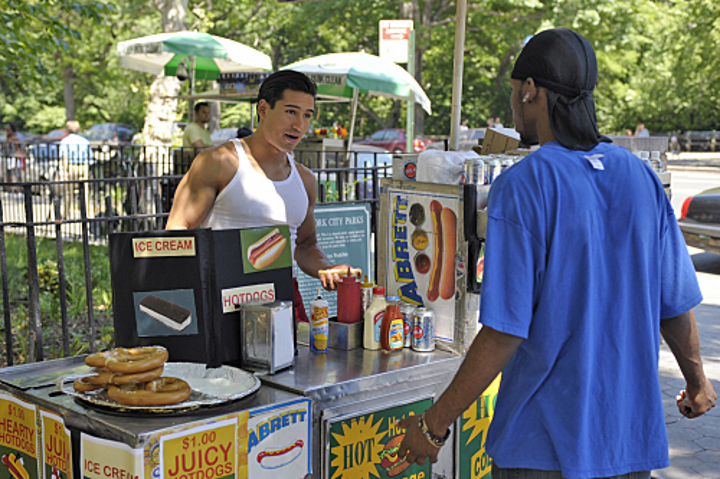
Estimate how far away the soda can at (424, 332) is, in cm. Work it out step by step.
Edges: (423, 306), (423, 351)
Physical span ≈ 19.6 cm
Span in pixels = 351 − 306 = 45 px
Focal length ≈ 690 px
Distance = focal length × physical span ÷ span in pixels = 690 × 19.6 ÷ 45 = 300.5 cm
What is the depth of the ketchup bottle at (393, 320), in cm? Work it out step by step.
Edges: (391, 296), (391, 350)
Physical span ≈ 23.5 cm
Span in pixels = 350 − 296 = 54 px
Distance = focal length × physical span ÷ span in pixels = 690 × 23.5 ÷ 54 = 300.3 cm
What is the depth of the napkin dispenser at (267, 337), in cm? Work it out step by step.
Edges: (267, 301), (267, 373)
Physical span ≈ 27.5 cm
Span in pixels = 373 − 301 = 72 px
Distance = focal length × physical span ÷ span in pixels = 690 × 27.5 ÷ 72 = 263.5 cm
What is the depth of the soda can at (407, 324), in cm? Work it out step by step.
Edges: (408, 303), (403, 347)
Physical span ≈ 19.7 cm
Span in pixels = √((408 − 403)² + (347 − 303)²) = 44 px
Distance = focal length × physical span ÷ span in pixels = 690 × 19.7 ÷ 44 = 308.9 cm
